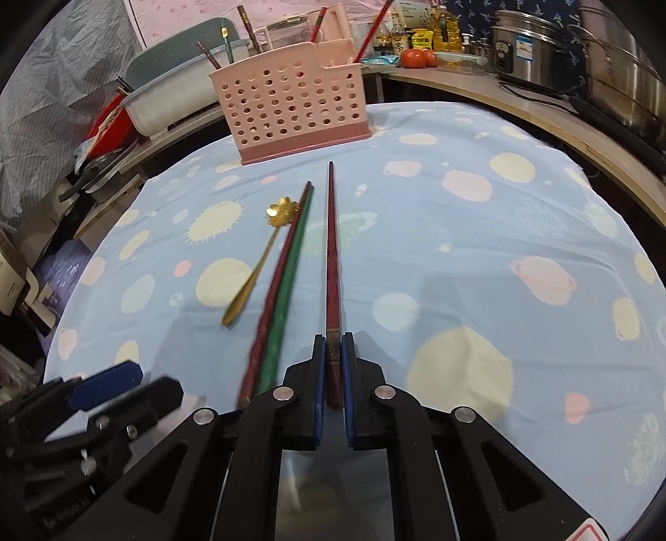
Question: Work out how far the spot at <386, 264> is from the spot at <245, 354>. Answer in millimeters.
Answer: 99 mm

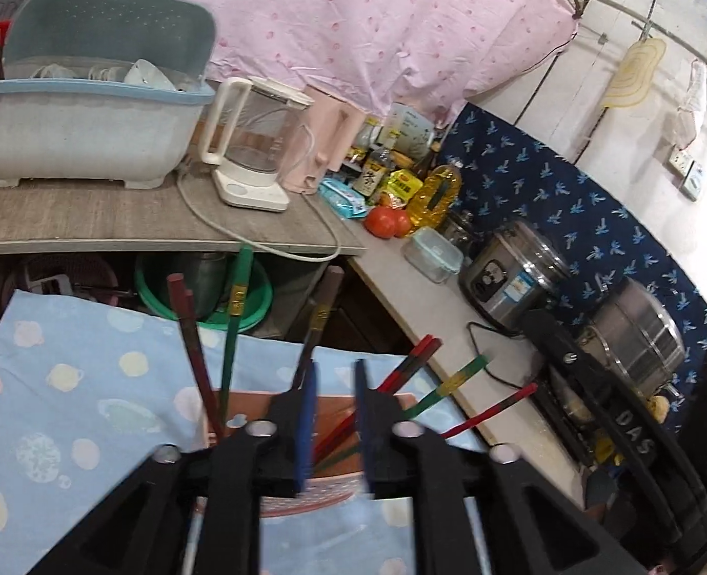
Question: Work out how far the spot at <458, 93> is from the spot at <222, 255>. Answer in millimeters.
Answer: 992 mm

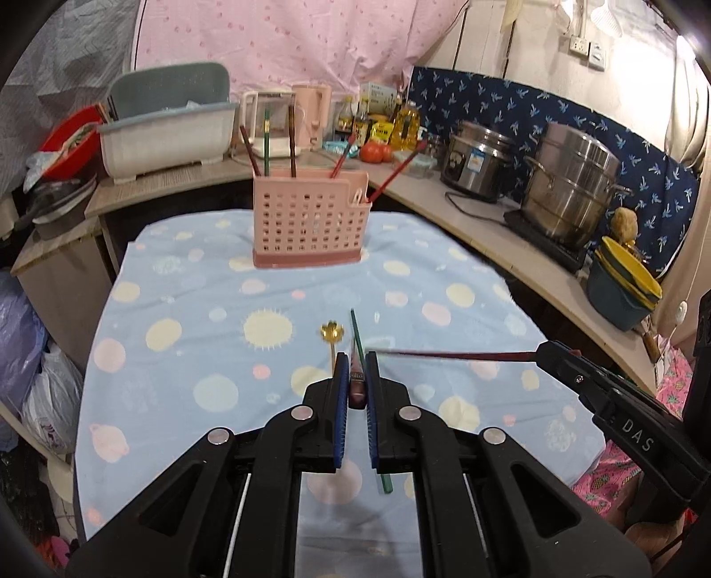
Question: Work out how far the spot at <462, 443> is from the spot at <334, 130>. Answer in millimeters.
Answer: 1220 mm

